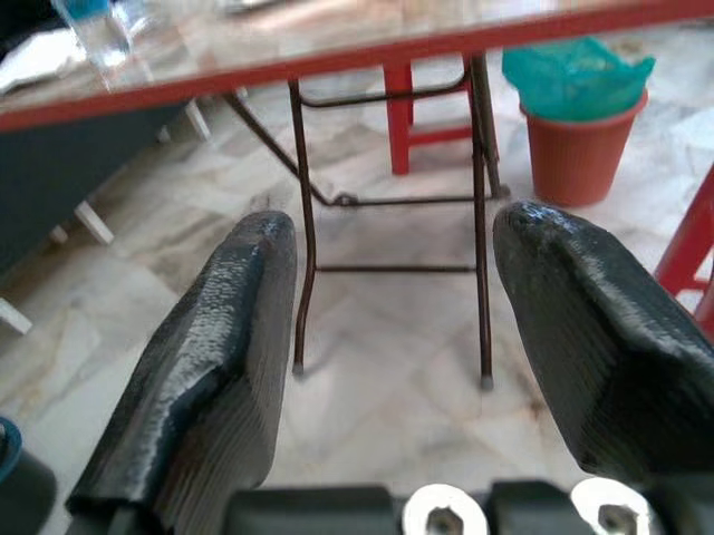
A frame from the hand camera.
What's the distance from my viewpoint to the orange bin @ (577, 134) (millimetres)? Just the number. 981
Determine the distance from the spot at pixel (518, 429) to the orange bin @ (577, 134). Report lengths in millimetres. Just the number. 634
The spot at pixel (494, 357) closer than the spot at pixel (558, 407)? no
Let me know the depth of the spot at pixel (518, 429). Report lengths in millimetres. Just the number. 836
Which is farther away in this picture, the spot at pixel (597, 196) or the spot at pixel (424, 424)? spot at pixel (597, 196)
